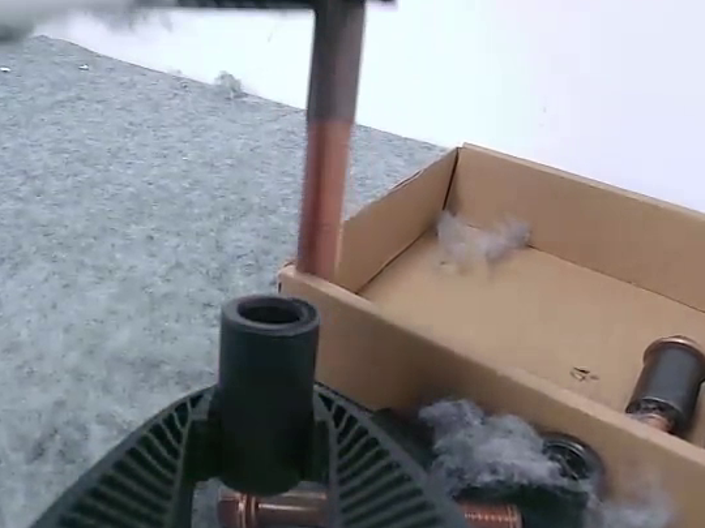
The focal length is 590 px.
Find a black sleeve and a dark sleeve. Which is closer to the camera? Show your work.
Black sleeve: pixel (266, 374), depth ~ 10.8 cm
Dark sleeve: pixel (568, 459), depth ~ 14.7 cm
Comparison: 10.8 < 14.7
Closer to the camera: black sleeve
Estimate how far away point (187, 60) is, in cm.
53.3
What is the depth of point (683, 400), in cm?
19.0
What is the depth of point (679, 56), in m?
0.327
